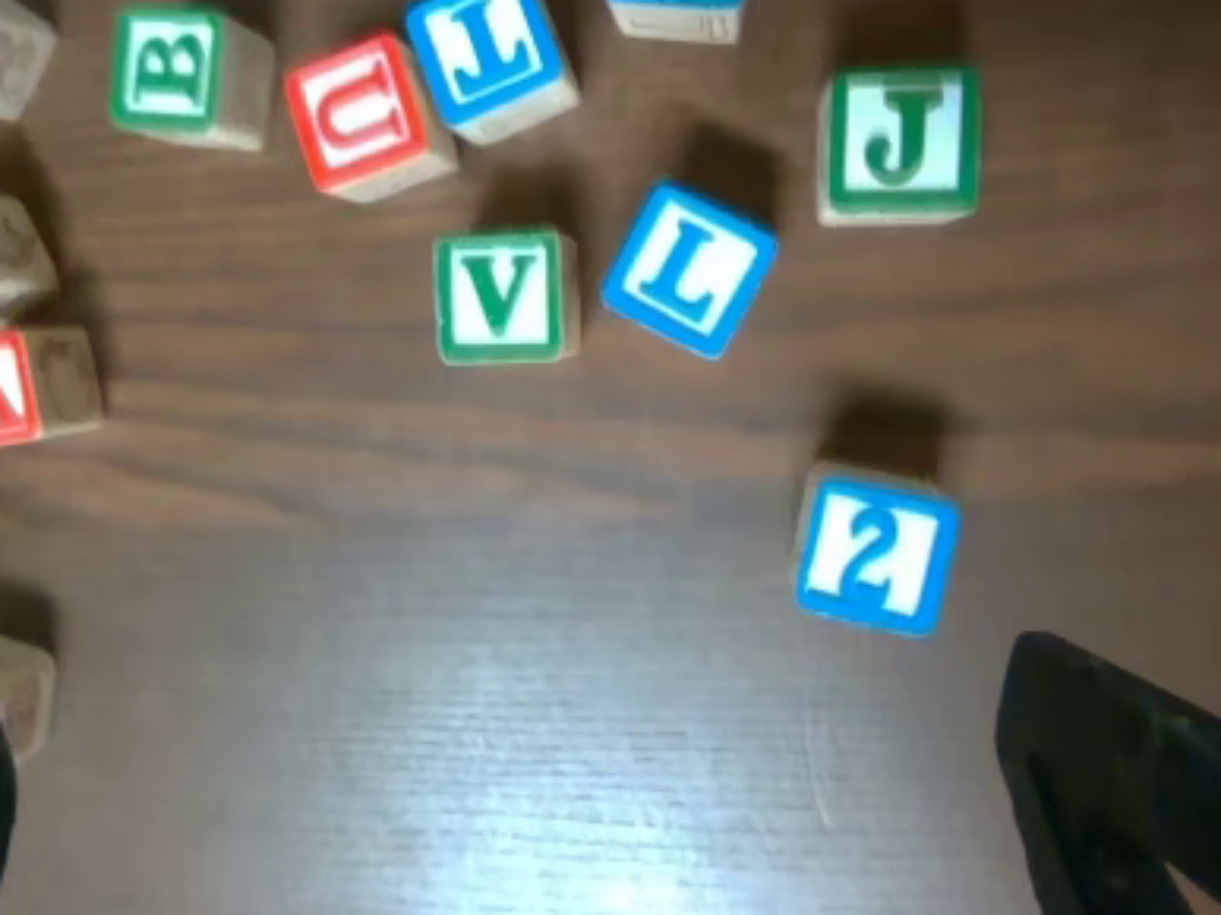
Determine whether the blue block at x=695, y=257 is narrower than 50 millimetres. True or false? true
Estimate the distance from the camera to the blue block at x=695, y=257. The depth is 228 millimetres.
